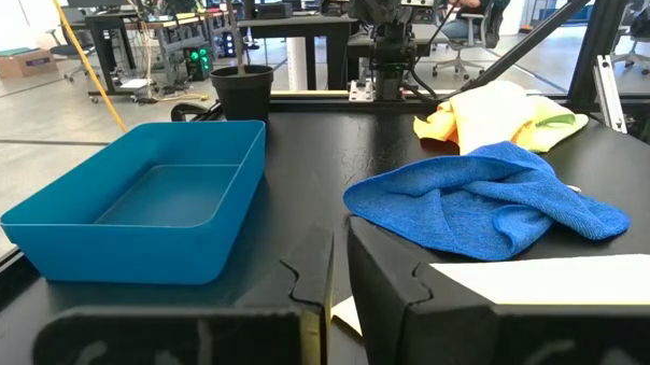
**Question:** Fingertips to the blue microfiber towel at 474,204, what's the distance? (in millimetres)
**Answer:** 323

